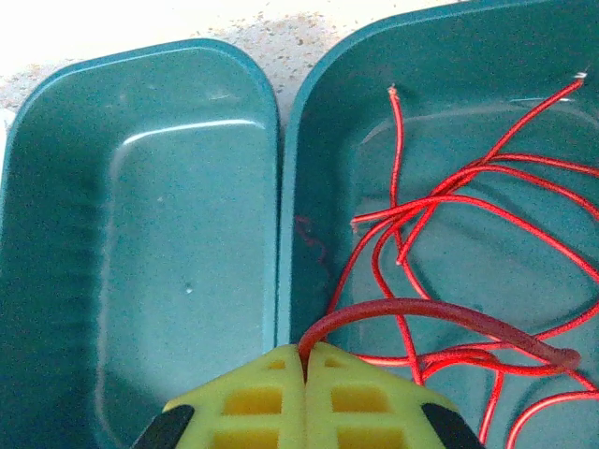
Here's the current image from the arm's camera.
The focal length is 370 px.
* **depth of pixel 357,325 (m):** 0.197
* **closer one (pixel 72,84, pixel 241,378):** pixel 241,378
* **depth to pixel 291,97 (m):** 0.229
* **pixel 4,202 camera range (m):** 0.199
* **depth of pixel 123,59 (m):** 0.187
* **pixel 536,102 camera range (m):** 0.180
